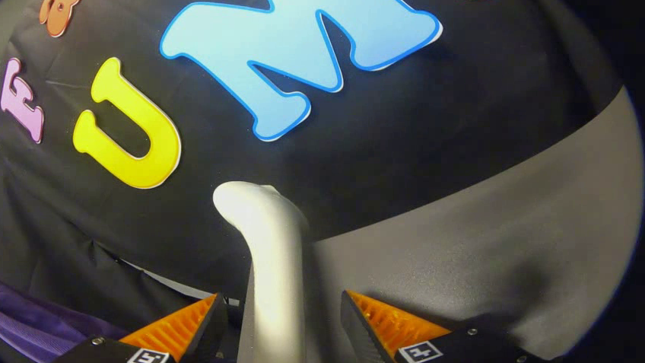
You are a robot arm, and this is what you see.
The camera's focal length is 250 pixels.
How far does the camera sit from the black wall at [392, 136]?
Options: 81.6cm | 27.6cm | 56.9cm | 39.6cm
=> 39.6cm
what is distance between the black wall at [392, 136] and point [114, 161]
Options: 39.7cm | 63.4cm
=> 63.4cm
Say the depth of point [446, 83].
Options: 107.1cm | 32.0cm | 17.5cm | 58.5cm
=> 32.0cm
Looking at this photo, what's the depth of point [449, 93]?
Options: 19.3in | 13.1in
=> 13.1in
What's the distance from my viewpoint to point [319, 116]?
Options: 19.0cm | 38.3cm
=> 38.3cm
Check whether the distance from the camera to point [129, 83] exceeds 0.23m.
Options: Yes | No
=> Yes
